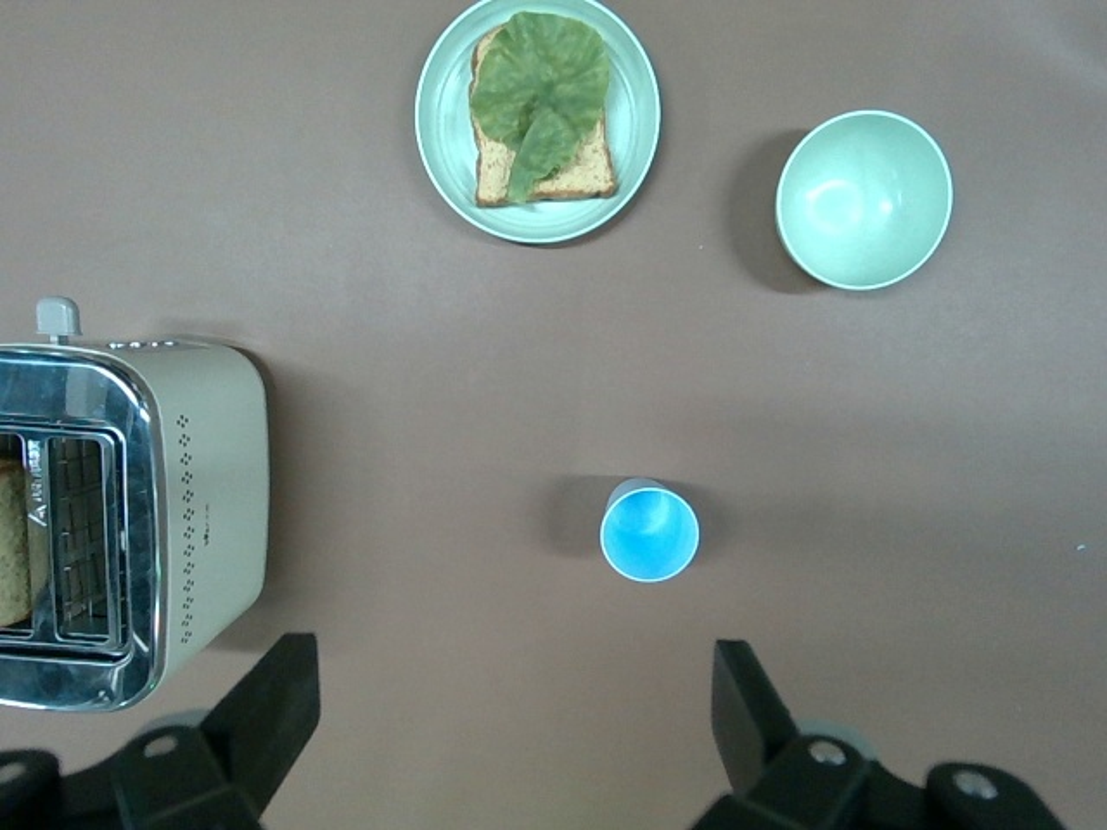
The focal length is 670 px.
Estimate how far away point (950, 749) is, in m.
0.635
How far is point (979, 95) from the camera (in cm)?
55.2
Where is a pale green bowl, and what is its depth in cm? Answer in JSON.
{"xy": [867, 185], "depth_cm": 55.0}
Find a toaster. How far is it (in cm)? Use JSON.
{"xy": [135, 440], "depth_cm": 43.4}
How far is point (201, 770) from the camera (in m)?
0.103
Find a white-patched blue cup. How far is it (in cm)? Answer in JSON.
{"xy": [647, 528], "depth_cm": 59.3}
